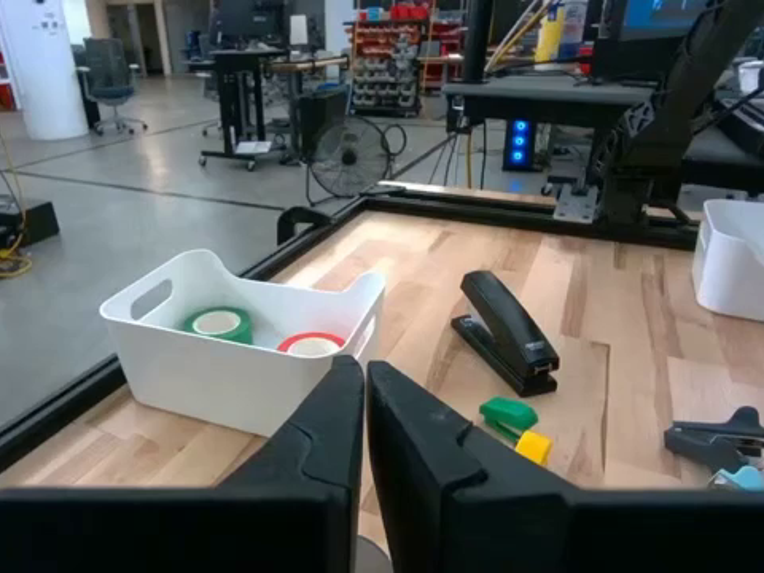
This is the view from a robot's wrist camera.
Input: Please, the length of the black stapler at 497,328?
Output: ~120 mm
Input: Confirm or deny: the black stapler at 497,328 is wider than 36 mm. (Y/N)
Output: Y
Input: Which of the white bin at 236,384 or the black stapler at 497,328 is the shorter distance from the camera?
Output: The white bin
